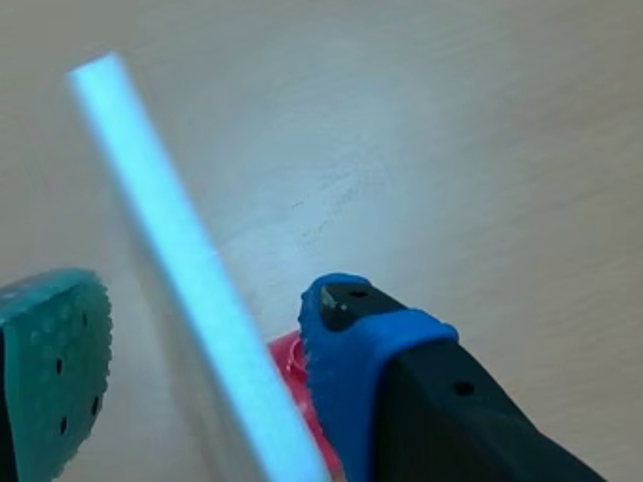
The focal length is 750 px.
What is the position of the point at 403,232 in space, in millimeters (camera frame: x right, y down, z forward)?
(22, -2, 202)

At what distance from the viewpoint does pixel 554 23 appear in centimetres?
23.1

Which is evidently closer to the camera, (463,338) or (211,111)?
(463,338)

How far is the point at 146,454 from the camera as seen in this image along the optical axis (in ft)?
0.583

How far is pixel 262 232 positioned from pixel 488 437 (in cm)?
13.9

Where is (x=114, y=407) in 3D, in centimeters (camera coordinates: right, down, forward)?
(-5.2, 4.2, 18.3)

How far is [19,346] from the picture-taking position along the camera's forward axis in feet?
0.285

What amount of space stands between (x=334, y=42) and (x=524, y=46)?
0.056 metres

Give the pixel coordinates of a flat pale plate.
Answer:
[196, 296]

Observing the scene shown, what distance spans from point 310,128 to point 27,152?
8.4 cm

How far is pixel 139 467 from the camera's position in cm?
17.6

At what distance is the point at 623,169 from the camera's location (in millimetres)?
210

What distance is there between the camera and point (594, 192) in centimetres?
20.7

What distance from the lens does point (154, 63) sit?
0.752ft

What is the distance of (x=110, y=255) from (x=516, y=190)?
0.369 ft

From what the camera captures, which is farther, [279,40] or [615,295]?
[279,40]

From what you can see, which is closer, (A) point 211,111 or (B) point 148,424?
(B) point 148,424

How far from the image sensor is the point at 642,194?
20.6cm
